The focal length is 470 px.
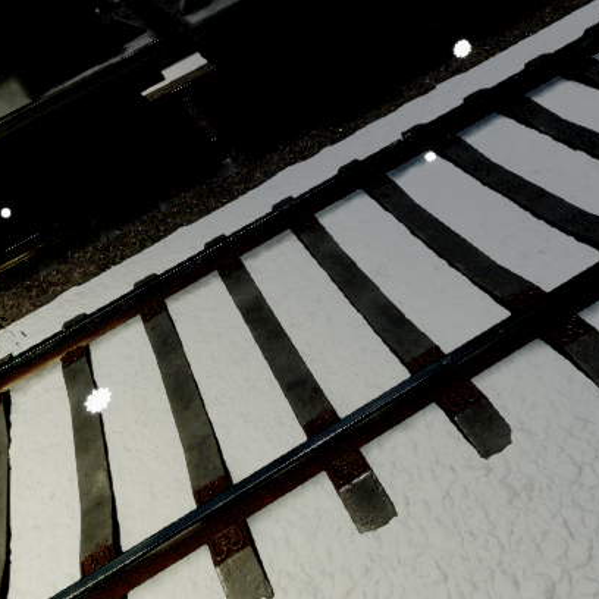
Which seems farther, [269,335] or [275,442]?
[269,335]

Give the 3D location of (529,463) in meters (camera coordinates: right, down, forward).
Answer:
(1.20, 0.86, 2.51)

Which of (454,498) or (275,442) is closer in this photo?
(454,498)

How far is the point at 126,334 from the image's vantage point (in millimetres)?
4049

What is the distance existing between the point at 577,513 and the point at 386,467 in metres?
0.93

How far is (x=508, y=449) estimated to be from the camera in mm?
2558

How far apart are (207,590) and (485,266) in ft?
8.80

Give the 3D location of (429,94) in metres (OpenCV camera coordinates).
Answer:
(1.49, -2.36, 5.41)

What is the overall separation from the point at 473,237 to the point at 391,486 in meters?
2.01

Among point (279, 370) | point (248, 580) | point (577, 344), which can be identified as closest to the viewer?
point (248, 580)

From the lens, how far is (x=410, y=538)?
7.97 feet

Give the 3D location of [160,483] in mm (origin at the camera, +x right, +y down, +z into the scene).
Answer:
(-905, 1197, 3053)

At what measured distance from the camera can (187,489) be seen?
299cm

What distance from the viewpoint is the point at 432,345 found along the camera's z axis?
9.85ft

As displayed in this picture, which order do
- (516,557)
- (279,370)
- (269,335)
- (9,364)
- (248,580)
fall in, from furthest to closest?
(9,364) > (269,335) > (279,370) > (248,580) > (516,557)

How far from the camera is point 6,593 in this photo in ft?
9.37

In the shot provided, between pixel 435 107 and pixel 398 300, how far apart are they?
271 cm

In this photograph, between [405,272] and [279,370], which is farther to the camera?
[405,272]

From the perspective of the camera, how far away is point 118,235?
17.4ft

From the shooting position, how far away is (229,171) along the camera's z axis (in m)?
5.45

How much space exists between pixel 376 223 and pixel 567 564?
2672 mm

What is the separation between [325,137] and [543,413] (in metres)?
3.90

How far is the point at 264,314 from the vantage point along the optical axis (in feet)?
12.1
